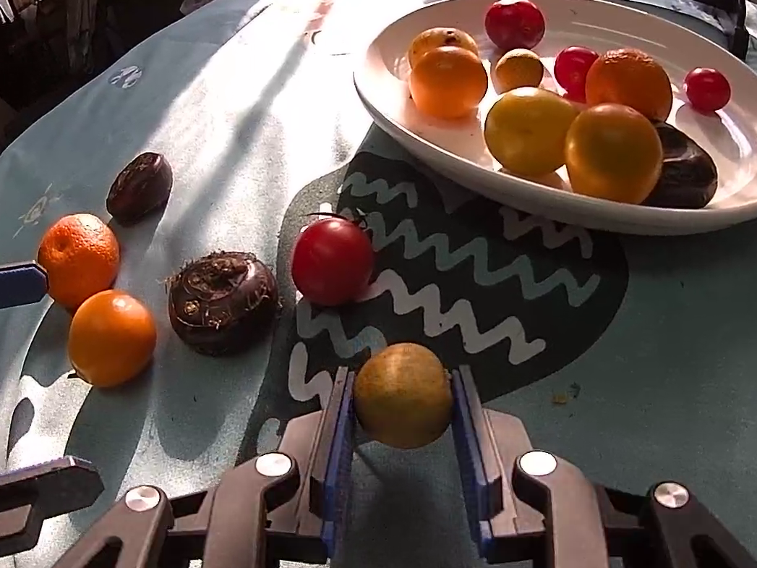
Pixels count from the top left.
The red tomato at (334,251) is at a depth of 152 mm.
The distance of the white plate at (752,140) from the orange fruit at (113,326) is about 320 mm.
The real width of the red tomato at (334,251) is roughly 29 mm.
